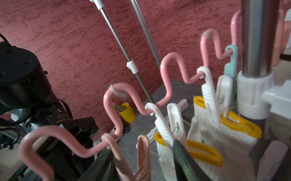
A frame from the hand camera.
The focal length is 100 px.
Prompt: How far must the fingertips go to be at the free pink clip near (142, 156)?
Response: 10 mm

